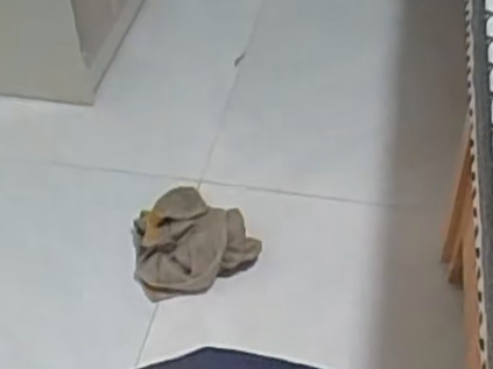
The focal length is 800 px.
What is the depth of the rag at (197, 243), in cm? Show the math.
Edges: (133, 242), (262, 242)
True span: about 17.3 cm
Apparent span = 262 - 133 = 129 px
Depth = focal length * true span / apparent span = 800 * 17.3 / 129 = 107.3 cm
